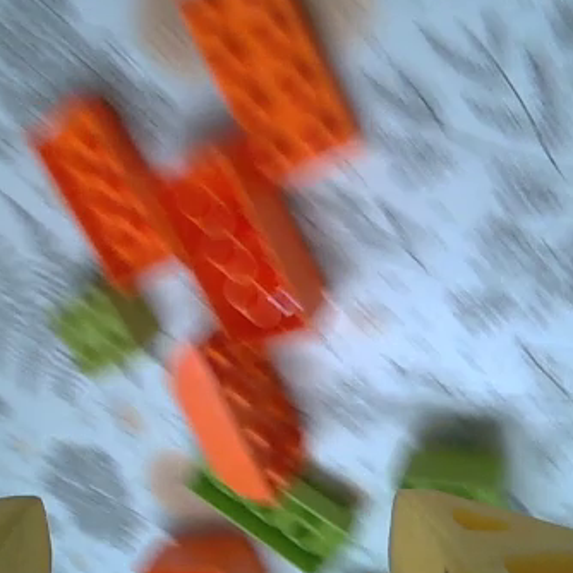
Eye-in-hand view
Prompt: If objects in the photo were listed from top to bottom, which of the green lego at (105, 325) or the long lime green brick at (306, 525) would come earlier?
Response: the green lego

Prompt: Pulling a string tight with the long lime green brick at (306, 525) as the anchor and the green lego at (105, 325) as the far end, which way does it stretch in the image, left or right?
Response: left

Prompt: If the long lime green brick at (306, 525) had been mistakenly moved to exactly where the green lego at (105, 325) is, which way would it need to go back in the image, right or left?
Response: right

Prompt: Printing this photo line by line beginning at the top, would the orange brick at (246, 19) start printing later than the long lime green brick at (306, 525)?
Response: no

